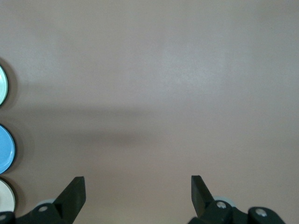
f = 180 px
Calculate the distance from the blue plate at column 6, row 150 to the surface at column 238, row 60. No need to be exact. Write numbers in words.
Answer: eighty-two centimetres
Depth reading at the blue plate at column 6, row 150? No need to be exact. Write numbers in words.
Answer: sixty-one centimetres
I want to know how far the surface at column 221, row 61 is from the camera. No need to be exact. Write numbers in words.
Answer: fifty-seven centimetres
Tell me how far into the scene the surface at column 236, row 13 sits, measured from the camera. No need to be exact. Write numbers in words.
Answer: fifty-five centimetres
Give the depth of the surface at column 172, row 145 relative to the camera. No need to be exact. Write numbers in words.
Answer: sixty centimetres
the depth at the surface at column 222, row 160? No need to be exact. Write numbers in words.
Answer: sixty-one centimetres
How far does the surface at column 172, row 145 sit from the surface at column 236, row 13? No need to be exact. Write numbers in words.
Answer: forty-six centimetres
